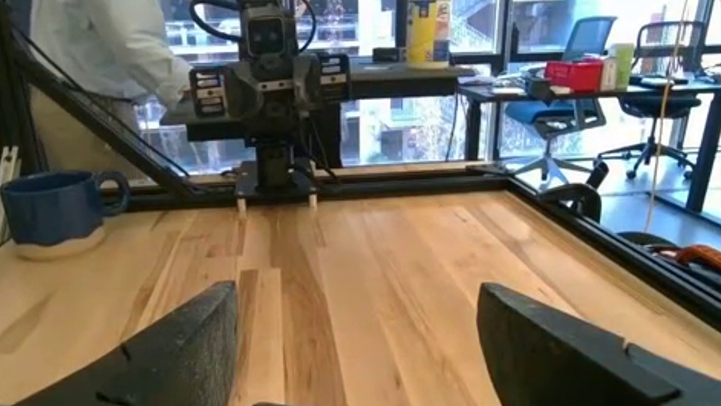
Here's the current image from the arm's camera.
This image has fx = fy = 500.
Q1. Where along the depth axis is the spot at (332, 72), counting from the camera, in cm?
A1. 58.7 centimetres

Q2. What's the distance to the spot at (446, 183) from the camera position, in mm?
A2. 811 millimetres

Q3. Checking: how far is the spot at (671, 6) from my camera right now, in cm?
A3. 333.8 centimetres

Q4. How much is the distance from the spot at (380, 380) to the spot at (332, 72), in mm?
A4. 360 millimetres

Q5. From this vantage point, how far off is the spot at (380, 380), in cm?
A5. 37.1 centimetres

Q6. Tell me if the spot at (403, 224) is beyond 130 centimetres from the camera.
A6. no

